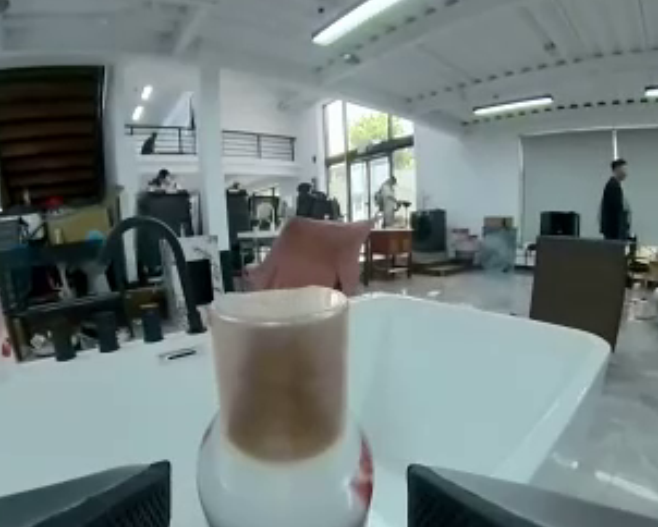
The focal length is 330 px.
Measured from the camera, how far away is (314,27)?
3.062 m

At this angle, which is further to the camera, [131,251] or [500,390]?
[131,251]

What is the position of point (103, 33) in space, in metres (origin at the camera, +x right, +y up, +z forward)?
(-2.011, 2.245, 2.390)

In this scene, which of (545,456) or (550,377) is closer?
(545,456)

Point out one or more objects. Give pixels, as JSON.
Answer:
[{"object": "bottle", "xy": [282, 478]}]

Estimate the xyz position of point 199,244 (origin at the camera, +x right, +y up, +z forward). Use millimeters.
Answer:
(-1160, 186, 2830)

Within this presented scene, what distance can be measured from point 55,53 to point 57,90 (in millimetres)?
690

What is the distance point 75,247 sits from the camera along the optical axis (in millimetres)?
2151

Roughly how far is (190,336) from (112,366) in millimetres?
191

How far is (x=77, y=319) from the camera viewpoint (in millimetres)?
2270

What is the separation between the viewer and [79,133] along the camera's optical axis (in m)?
3.320

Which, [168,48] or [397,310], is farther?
[168,48]

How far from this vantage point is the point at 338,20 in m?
2.495

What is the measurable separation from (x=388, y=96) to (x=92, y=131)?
4155 mm

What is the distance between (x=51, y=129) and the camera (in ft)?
9.784

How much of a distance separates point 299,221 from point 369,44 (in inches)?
112.59

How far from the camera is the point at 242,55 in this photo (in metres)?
3.370

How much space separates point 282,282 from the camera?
180.3 centimetres
